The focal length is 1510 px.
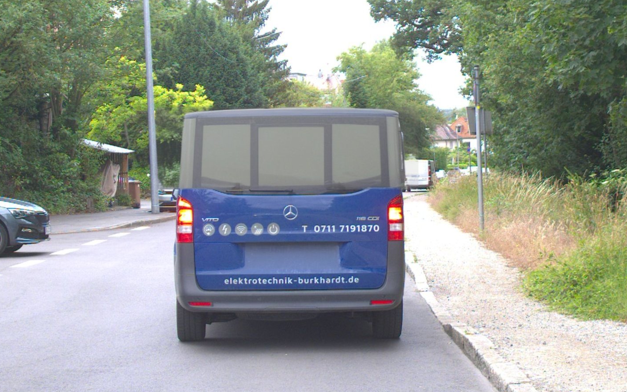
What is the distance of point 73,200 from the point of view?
41.0 metres

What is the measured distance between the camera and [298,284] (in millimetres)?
11606

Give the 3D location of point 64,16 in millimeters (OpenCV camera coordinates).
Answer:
(-6514, -4663, 39448)

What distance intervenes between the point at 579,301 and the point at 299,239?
4.41 m

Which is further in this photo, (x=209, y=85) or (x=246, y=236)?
(x=209, y=85)

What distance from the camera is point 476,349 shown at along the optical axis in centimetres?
1146

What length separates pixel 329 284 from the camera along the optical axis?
38.1 ft

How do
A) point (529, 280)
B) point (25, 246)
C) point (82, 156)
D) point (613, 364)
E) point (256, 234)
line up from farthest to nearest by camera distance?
point (82, 156)
point (25, 246)
point (529, 280)
point (256, 234)
point (613, 364)

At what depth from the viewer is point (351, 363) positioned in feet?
37.3

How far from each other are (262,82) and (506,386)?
59.3 meters

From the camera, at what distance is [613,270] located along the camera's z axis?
14.7m

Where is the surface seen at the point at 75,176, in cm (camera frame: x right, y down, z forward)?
(-656, -52, 4164)

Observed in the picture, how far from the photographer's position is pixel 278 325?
11777 mm

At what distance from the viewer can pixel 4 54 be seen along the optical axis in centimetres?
3925

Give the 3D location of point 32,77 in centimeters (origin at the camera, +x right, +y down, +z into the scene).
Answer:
(-687, -288, 3693)

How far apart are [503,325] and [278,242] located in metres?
3.09

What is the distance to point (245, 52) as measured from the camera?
6740cm

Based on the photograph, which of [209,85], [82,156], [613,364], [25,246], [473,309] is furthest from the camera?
[209,85]

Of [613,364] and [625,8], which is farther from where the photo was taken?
[625,8]

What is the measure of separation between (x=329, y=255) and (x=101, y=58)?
2748cm

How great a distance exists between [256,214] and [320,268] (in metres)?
0.64

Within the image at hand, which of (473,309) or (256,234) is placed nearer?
(256,234)

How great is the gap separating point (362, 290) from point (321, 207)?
2.35 feet
